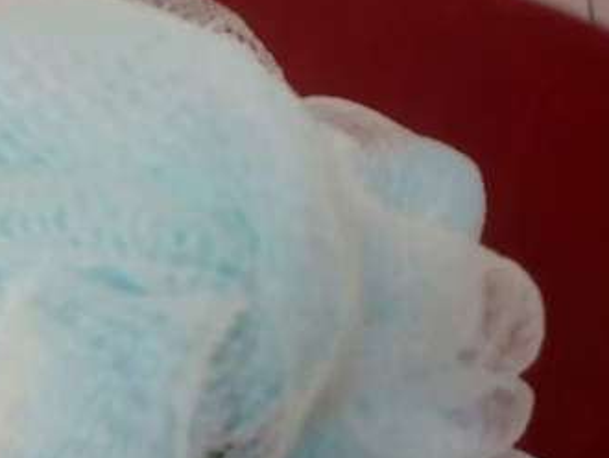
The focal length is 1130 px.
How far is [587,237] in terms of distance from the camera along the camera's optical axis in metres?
0.483

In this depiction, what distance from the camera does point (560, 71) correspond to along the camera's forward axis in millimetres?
542

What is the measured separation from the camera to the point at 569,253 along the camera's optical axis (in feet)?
1.576

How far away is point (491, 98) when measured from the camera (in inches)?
21.39

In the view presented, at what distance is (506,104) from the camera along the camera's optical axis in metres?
0.538

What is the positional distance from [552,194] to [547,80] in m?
0.068

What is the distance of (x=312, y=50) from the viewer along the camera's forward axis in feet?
1.966

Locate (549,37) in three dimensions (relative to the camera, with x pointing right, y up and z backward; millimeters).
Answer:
(116, 91, -557)

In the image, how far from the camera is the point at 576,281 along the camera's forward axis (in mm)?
471

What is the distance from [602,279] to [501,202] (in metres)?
0.059

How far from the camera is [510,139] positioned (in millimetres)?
525

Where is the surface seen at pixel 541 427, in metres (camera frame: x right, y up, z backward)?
(0.090, -0.075, -0.436)

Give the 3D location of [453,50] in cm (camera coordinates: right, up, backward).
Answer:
(7.3, 8.8, -56.9)

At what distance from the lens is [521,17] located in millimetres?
571
